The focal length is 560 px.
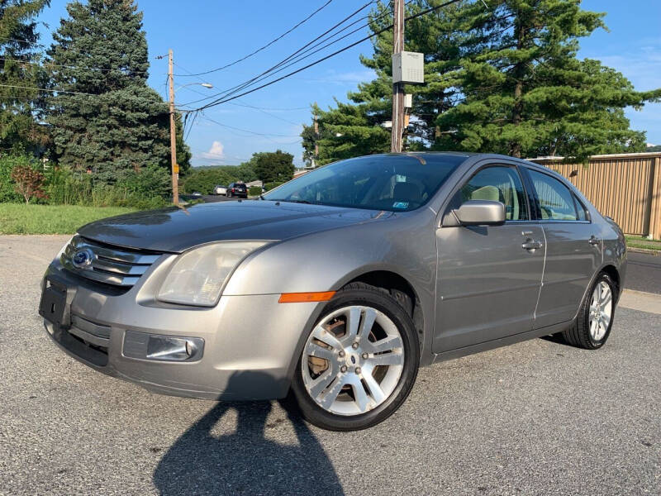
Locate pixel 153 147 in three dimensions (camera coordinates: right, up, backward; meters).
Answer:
(-12.82, 7.26, -40.56)

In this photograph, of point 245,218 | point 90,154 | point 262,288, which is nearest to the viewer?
point 262,288

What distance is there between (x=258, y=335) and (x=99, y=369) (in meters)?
0.82

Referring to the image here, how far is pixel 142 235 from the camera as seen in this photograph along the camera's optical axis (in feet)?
9.68

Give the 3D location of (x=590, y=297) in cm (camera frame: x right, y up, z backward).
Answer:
(215, -41, -464)

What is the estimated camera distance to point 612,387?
12.6ft

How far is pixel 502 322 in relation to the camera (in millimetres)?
3760

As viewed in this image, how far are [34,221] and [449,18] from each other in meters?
25.9

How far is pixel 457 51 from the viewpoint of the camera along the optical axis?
29.4m

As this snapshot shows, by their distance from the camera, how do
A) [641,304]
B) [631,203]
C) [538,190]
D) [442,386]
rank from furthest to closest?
[631,203] > [641,304] > [538,190] > [442,386]

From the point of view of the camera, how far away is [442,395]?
139 inches

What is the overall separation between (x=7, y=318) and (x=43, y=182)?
19.4 m

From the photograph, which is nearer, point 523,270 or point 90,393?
point 90,393

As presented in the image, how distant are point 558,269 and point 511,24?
66.5 ft

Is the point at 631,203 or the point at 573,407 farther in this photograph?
the point at 631,203

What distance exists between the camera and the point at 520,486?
2475mm

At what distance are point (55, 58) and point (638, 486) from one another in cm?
4468

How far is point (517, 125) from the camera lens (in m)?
21.0

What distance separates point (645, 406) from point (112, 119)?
4080 centimetres

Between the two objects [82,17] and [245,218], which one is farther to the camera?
[82,17]

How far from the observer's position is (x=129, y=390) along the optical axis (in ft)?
10.9

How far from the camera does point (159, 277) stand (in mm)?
2680

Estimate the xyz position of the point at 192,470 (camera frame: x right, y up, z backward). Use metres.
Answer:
(-0.61, -0.98, -2.46)
